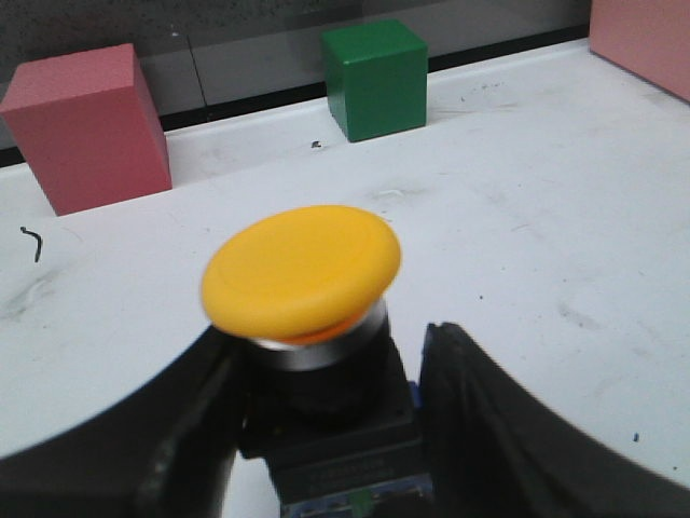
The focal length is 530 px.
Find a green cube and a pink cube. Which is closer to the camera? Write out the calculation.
Green cube: pixel (374, 62), depth ≈ 28.0 cm
Pink cube: pixel (78, 110), depth ≈ 24.7 cm
Compare the depths: 24.7 < 28.0
Closer to the camera: pink cube
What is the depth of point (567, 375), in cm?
18.0
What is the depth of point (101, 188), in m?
0.273
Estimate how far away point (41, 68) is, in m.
0.272
